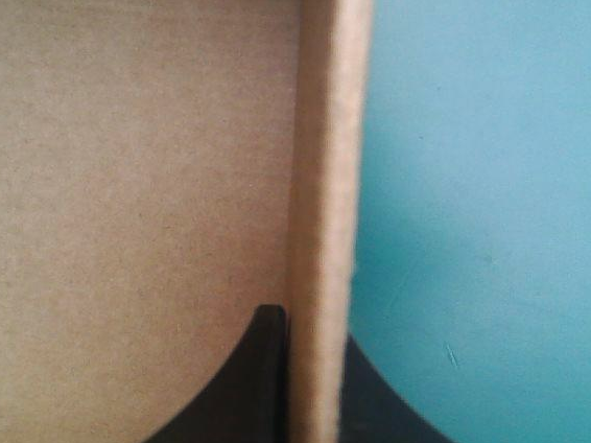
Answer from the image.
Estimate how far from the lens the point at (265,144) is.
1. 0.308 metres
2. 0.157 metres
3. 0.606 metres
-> 2.
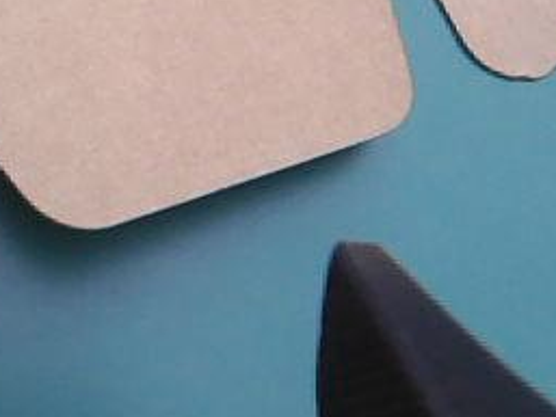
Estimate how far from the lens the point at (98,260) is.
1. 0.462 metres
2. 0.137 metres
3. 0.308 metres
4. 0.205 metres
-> 3.
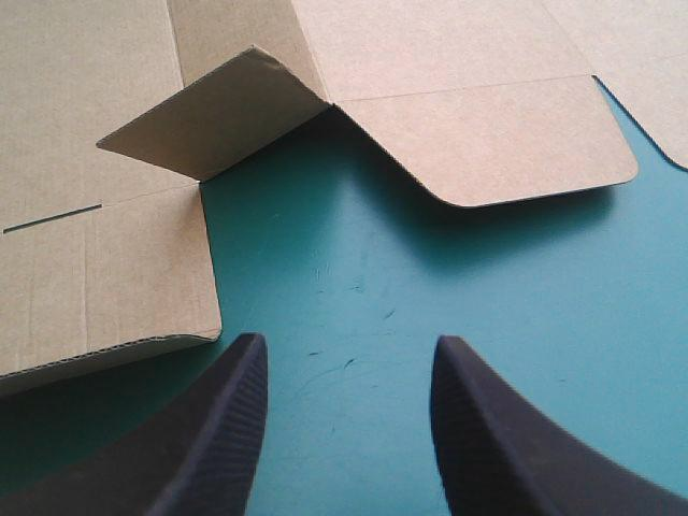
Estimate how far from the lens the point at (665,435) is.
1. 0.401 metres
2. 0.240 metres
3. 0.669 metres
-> 2.
